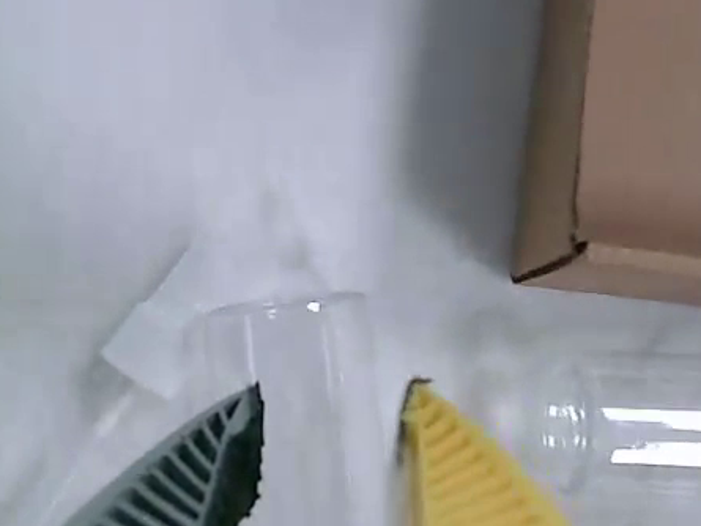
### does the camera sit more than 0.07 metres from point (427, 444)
Yes

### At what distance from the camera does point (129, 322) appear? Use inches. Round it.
About 8 inches

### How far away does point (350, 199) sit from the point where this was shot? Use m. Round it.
About 0.21 metres

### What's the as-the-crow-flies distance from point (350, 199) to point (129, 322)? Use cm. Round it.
About 7 centimetres

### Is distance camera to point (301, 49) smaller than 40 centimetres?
Yes

